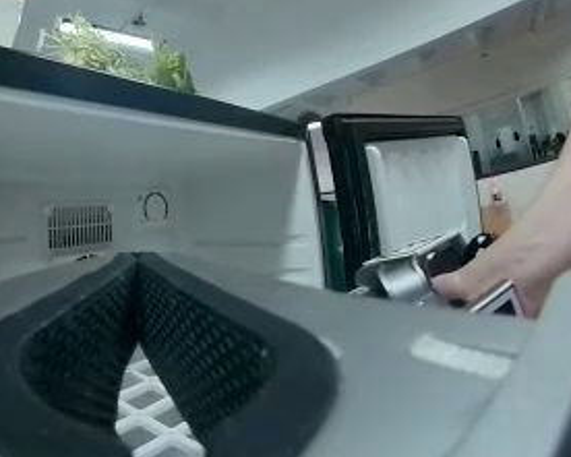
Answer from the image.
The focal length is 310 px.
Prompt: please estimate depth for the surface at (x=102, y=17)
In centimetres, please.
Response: Looks like 296.7 centimetres.

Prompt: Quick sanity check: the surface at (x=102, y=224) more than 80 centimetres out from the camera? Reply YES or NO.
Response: NO

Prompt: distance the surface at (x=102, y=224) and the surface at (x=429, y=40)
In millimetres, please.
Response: They're about 3597 millimetres apart.

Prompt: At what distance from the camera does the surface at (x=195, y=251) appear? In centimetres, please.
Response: The camera is 48.3 centimetres from the surface at (x=195, y=251).

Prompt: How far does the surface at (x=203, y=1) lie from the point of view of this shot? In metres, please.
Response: 3.331 metres, roughly.

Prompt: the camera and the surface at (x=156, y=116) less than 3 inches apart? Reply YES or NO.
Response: NO

